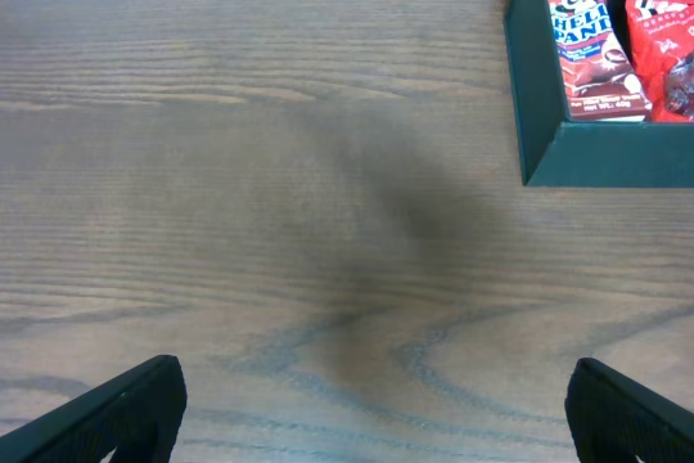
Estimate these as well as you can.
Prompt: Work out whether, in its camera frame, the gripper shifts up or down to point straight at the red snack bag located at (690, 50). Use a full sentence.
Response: To be aimed dead at the red snack bag located at (690, 50), I should move in my camera view up.

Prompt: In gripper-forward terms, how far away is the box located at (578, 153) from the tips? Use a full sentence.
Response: The remaining forward travel before the fingers are even with the box is 19.8 cm.

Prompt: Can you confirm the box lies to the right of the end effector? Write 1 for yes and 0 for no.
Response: 1

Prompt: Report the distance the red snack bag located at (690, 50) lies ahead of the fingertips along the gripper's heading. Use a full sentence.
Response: Moving straight along its axis, the tool tip reaches the level of the red snack bag located at (690, 50) after 27.1 cm.

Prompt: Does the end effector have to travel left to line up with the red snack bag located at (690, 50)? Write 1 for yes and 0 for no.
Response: 0

